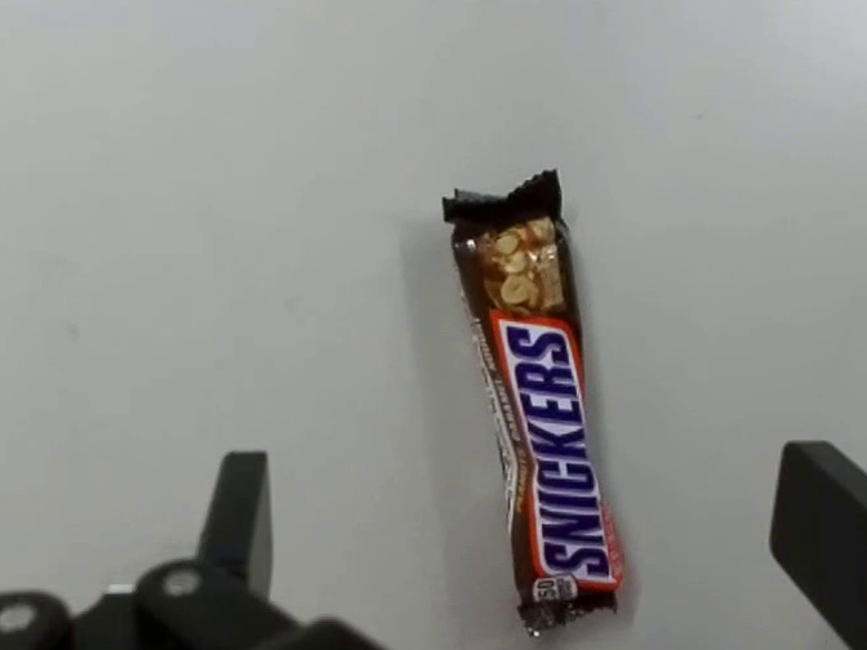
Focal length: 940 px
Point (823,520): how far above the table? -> Its height is 0.142 m.
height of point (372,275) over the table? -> Its height is 0.000 m.
